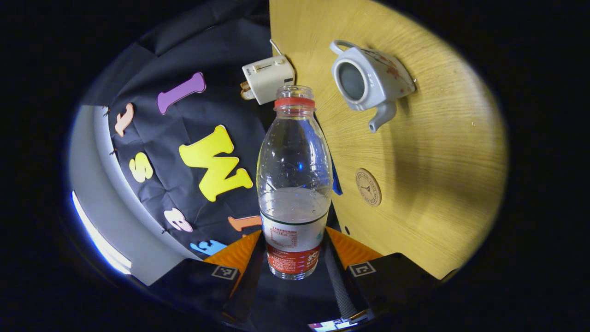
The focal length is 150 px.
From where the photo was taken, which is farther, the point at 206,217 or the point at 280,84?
the point at 206,217

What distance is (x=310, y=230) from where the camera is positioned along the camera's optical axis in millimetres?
102

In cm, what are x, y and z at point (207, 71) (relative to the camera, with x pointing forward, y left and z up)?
(45.7, 41.1, 53.2)

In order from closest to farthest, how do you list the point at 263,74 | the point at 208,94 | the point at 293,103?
the point at 293,103, the point at 263,74, the point at 208,94

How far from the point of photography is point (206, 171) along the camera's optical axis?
2.124 ft

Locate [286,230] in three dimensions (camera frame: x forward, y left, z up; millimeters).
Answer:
(99, 5, -51)

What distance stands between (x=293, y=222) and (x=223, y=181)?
66.4cm

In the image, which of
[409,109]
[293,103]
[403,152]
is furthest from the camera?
[403,152]

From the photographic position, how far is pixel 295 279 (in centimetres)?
11.9

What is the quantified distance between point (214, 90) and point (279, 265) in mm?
751

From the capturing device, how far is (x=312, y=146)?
0.098m

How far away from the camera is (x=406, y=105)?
0.392 feet

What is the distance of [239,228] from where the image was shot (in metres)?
0.757

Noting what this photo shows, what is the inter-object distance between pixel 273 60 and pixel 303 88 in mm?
400

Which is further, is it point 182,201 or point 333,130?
point 182,201

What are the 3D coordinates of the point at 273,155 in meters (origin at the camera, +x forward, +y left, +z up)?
(0.098, 0.014, 0.011)

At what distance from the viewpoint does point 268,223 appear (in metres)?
0.106

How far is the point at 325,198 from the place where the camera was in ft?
0.352

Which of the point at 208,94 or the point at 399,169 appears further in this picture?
the point at 208,94

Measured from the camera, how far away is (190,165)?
630mm

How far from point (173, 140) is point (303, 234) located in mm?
836

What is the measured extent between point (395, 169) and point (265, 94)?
16.61 inches

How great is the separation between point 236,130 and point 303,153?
59.4 cm
